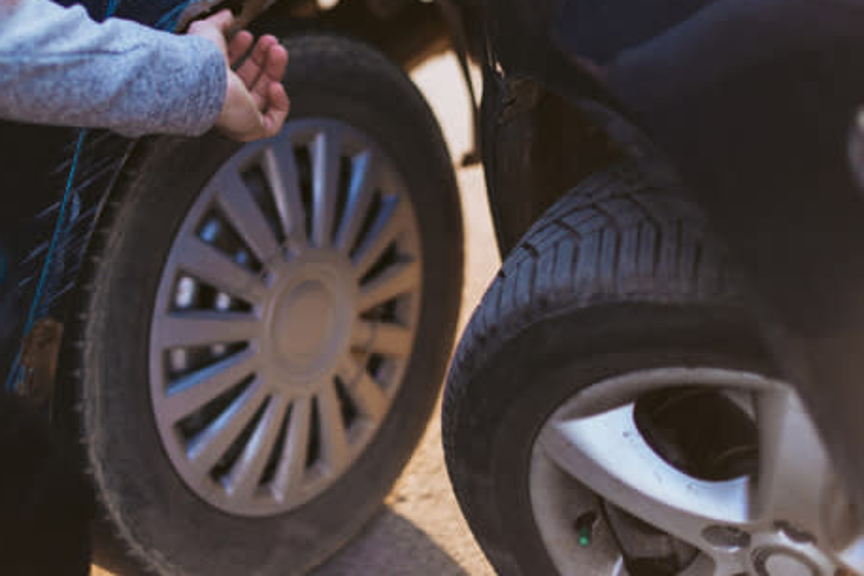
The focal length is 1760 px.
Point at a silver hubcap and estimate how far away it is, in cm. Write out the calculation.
Pixel: (283, 320)
Edge pixels: (231, 512), (340, 123)
Size in pixels = √((340 − 231)² + (512 − 123)²) = 404 px
True size ≈ 39.0 cm
Distance = focal length × true size / size in pixels = 1760 × 39.0 / 404 = 169.9 cm
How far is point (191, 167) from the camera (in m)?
1.59
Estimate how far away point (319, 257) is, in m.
1.70
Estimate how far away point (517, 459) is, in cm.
150.0
